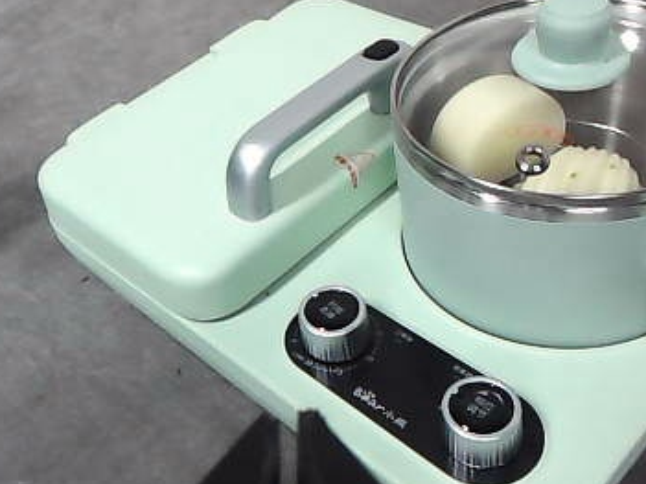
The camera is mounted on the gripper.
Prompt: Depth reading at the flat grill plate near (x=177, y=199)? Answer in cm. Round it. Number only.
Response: 44

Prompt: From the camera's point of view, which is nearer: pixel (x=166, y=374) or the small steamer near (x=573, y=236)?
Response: small steamer near (x=573, y=236)

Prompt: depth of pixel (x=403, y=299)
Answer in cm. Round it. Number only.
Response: 42

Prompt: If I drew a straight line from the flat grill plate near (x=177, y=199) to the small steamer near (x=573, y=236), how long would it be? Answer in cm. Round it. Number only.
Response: 21

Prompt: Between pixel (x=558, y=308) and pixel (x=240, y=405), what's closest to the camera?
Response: pixel (x=558, y=308)

